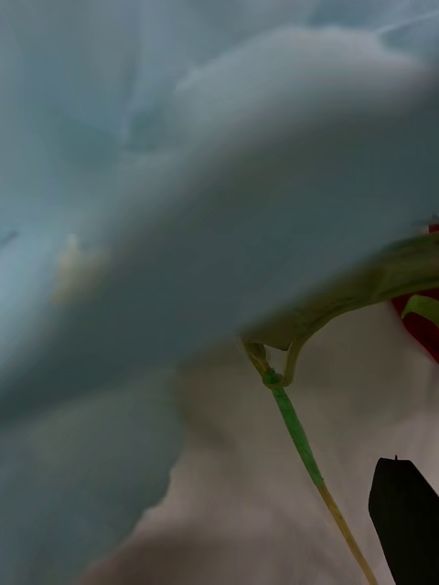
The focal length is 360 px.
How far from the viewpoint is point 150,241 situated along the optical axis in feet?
0.41

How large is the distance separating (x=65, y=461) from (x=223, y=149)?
12.3 centimetres

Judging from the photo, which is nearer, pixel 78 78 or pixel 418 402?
pixel 78 78

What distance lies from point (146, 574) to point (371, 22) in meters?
0.22

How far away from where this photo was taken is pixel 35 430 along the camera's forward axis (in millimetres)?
122

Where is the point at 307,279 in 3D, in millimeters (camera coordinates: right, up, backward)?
(33, 5, -131)

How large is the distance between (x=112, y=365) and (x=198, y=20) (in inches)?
5.05

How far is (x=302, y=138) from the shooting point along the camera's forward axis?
0.13m

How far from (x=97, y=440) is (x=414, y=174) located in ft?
0.50

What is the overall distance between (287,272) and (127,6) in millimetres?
111

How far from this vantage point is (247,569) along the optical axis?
0.14m

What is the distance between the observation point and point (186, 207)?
12.8 cm

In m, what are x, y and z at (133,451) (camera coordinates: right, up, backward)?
(-0.030, -0.056, -0.126)

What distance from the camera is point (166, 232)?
0.417 ft

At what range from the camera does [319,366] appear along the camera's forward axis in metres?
0.14

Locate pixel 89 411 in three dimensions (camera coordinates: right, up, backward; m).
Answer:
(-0.045, -0.042, -0.124)

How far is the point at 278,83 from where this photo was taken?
0.13 meters

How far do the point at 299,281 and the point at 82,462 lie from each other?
100mm

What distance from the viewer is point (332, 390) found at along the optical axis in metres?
0.14
